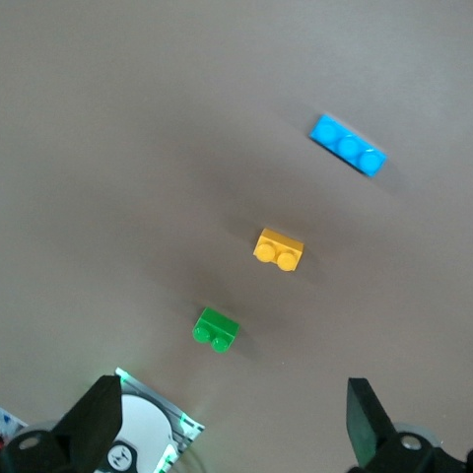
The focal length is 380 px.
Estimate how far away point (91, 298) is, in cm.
65.1
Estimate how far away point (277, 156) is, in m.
0.527
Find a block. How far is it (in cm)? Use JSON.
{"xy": [359, 153], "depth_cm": 46.7}
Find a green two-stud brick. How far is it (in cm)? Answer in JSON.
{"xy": [214, 329], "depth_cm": 58.4}
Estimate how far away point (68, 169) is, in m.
0.579
